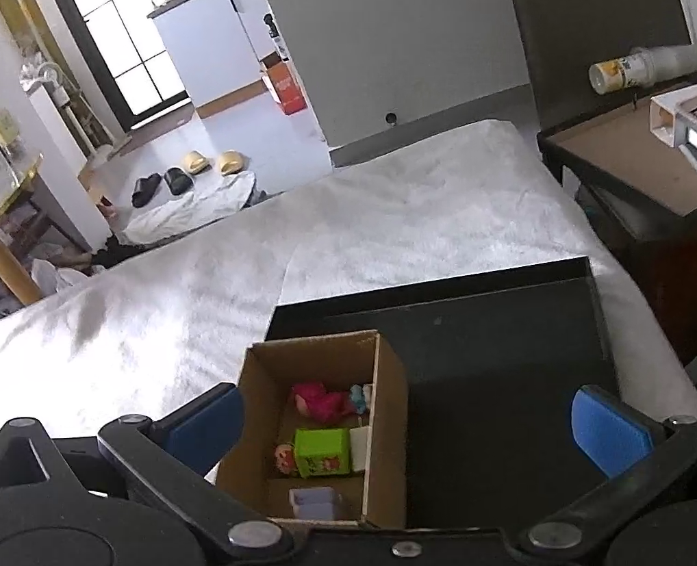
> What's the range from the camera to the dark side table @ <619, 157> in inches? Round it.
27
> checking depth order, the pink toy @ <321, 401> or the pale purple block @ <315, 502> nearer the camera?
pale purple block
> Of the small cardboard box @ <389, 417> and the black tray @ <502, 321>, which one is farther from the camera?
black tray
> I want to know how far the green carton @ <322, 452> is from the camera. I need it in inches. Round it.
18
